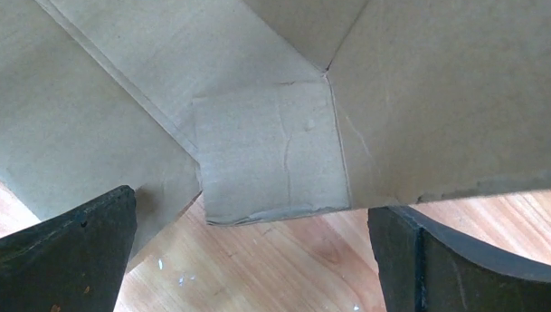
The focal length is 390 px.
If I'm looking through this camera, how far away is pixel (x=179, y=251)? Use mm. Depth: 160 millimetres.
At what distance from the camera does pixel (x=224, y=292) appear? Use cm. Close to 15.9 centimetres.
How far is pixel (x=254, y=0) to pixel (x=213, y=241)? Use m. About 0.102 metres.
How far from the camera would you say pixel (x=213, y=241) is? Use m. Close to 0.161 metres.
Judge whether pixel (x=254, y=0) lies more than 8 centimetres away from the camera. Yes
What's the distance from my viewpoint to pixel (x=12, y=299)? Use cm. 7.7 centimetres from the camera.
